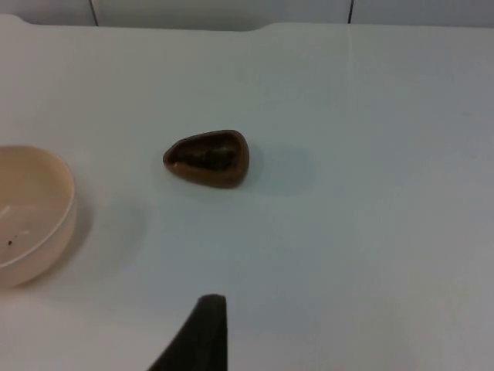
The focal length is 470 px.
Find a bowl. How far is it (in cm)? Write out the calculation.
Pixel: (38, 206)
Edges: (38, 148), (38, 274)
Apparent span = 274 - 148 = 126 px
True span ≈ 12.0 cm
Distance from the camera = focal length × true span / apparent span = 470 × 12.0 / 126 = 44.8 cm
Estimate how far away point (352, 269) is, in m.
0.441
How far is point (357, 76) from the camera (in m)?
0.634
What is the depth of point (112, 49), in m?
0.684
